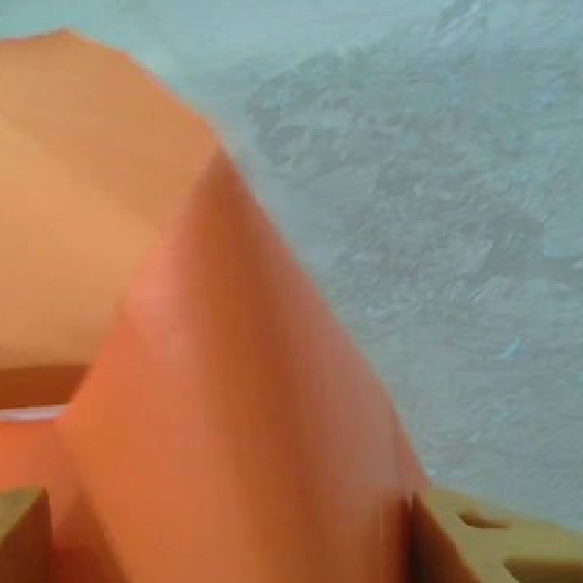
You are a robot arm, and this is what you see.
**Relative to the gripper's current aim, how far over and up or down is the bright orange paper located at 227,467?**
Move 0.0 cm to the left and 1.9 cm up to align with the bright orange paper located at 227,467.

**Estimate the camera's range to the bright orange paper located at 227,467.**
Somewhere near 7.7 cm.

